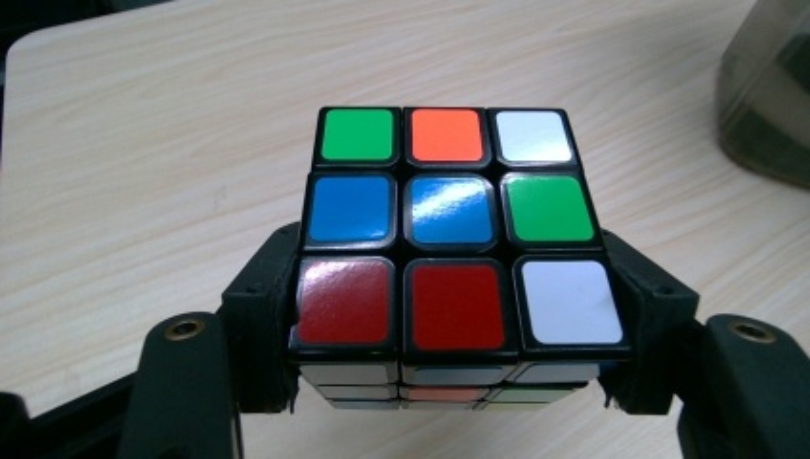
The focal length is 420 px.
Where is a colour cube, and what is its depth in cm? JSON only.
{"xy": [457, 314], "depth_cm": 6.8}
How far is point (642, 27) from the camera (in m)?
0.324
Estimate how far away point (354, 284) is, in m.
0.072
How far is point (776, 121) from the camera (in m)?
0.220
